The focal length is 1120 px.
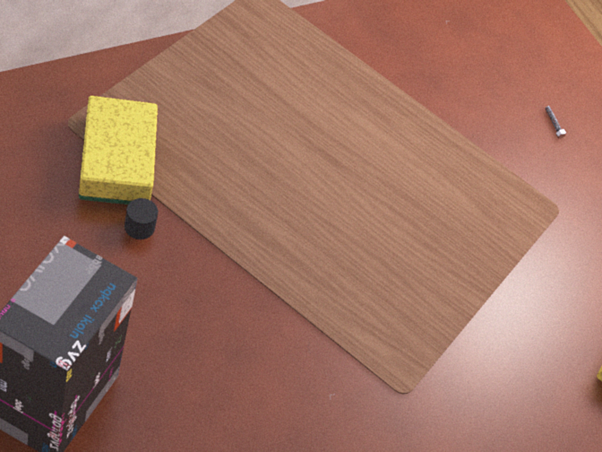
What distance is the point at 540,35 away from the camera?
4.424ft

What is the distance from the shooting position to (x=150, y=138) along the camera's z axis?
1.078 m

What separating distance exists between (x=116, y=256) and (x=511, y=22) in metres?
0.596

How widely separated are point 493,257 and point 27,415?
497mm

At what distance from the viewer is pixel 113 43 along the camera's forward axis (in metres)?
1.661

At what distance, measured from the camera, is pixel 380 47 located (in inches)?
50.16

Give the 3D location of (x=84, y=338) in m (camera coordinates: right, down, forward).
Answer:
(-0.154, 0.080, 0.801)

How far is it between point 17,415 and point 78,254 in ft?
0.478

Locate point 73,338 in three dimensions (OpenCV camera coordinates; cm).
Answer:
(-16.1, 8.0, 79.9)

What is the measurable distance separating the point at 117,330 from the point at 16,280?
173mm

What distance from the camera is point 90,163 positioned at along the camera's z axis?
104.5 cm

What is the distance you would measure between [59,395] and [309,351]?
27.6 cm

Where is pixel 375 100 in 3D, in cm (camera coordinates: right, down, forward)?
(8.2, -13.7, 122.2)

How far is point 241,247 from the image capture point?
42.22 inches

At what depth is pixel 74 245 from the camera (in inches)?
33.19

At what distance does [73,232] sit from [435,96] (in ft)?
1.456

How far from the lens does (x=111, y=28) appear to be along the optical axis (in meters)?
1.632

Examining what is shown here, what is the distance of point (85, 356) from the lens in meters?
0.815
